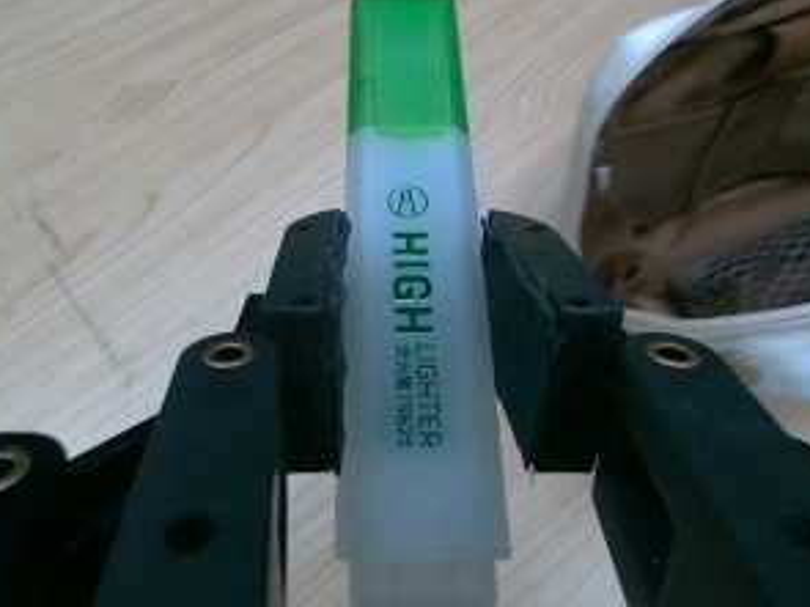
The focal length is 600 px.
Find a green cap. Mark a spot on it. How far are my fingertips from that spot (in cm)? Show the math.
Where the fingertips would meet: pixel (400, 251), depth ≈ 10.8 cm
Green cap: pixel (407, 92), depth ≈ 11.2 cm
Ahead = object depth − fingertip depth = 11.2 − 10.8 = 0.4 cm
Right of the fingertips ≈ 0.2 cm
Down from the fingertips ≈ -3.0 cm
Straight-line distance = √(ahead² + right² + down²) = √(0.4² + 0.2² + (-3.0)²) = 3.0 cm
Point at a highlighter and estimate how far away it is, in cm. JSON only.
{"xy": [424, 539], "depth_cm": 7.6}
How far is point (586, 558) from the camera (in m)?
0.188
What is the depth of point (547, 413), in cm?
8.1
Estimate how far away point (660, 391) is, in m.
0.068
